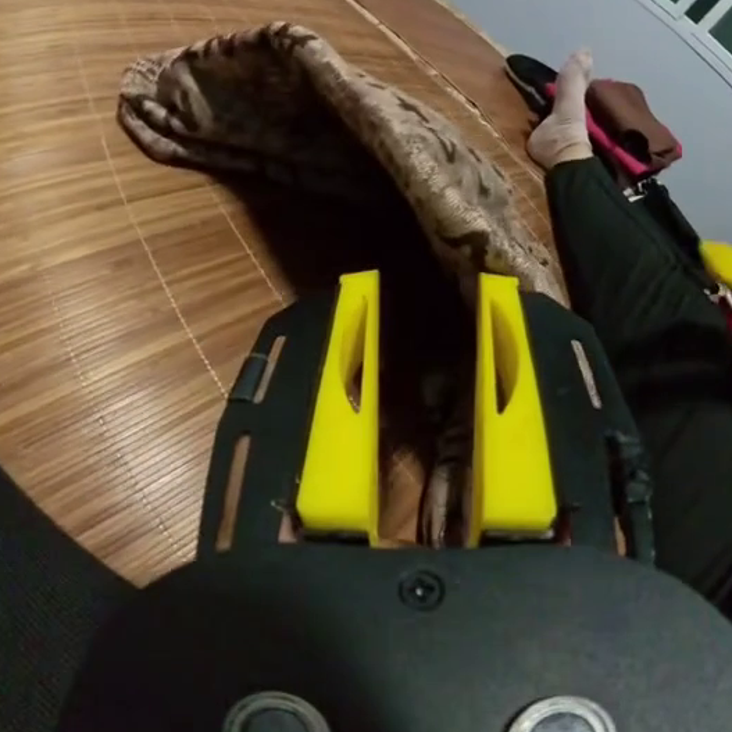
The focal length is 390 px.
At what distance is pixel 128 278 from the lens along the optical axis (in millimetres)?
235

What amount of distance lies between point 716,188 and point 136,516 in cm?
261.3

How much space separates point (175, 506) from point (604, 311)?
50.1 cm

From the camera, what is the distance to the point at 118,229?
0.243 metres

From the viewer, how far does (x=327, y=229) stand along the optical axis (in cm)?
33.2

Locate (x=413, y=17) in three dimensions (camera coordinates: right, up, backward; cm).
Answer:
(10.7, 101.9, -84.5)

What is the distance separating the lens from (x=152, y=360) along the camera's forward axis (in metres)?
0.226

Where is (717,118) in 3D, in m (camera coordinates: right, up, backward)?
(1.920, 1.268, -1.260)

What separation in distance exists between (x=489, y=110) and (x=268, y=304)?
0.746 m

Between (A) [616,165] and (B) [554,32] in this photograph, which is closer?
(A) [616,165]

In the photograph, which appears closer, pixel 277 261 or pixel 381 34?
pixel 277 261

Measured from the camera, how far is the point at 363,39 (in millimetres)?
593

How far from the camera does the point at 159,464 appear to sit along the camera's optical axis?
0.207 meters

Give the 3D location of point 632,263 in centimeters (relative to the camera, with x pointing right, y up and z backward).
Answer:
(36.6, 12.9, -44.2)

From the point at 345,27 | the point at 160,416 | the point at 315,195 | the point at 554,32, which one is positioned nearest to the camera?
the point at 160,416

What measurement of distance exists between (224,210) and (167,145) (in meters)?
0.084

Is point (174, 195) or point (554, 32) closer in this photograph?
point (174, 195)

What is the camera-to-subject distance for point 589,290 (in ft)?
1.557

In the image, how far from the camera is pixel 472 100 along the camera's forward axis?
2.247 ft

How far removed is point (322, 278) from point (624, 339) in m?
0.366

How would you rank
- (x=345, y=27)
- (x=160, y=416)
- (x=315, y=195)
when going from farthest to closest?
1. (x=345, y=27)
2. (x=315, y=195)
3. (x=160, y=416)

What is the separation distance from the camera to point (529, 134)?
0.754 meters

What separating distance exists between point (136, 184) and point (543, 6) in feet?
8.677
